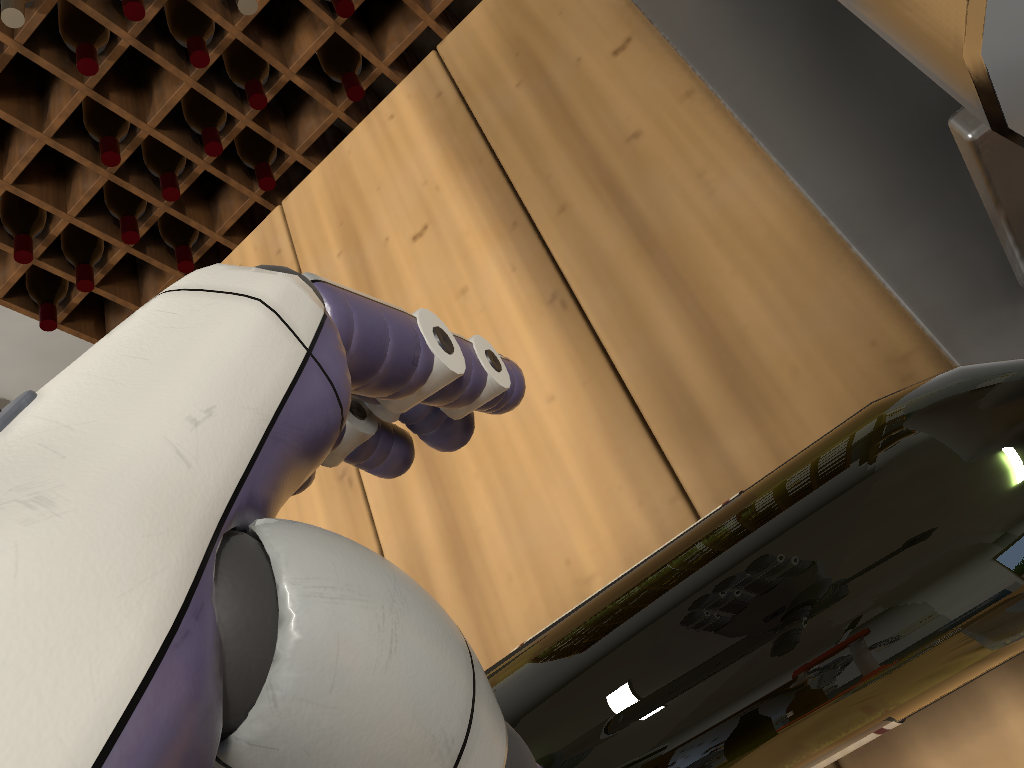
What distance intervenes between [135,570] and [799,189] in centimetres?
31.8

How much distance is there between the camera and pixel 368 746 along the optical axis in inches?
3.89

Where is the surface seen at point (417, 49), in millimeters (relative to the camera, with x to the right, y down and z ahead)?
(-197, -697, 1923)

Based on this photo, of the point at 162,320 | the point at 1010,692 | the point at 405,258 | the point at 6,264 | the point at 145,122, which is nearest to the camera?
the point at 162,320

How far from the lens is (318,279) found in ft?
0.495

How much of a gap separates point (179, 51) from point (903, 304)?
1528 mm

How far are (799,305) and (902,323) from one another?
39 mm

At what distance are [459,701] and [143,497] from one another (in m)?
0.043

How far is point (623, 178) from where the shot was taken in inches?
16.50

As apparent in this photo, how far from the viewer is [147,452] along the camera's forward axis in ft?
0.308

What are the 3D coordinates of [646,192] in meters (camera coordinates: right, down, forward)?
(0.059, -0.085, 0.408)

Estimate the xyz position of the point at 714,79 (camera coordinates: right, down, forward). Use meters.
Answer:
(0.087, -0.131, 0.397)

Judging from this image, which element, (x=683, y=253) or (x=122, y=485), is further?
(x=683, y=253)

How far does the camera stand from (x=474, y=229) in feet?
1.538

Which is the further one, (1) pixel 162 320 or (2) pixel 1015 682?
(2) pixel 1015 682

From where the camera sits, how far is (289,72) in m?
1.578

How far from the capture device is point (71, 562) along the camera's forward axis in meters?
0.079

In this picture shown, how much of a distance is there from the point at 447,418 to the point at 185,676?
0.144m

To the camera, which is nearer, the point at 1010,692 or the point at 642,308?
the point at 1010,692

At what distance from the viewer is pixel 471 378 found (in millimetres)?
195

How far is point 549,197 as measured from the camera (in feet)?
1.457

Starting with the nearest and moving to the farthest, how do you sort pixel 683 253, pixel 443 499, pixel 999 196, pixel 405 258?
pixel 999 196
pixel 683 253
pixel 443 499
pixel 405 258
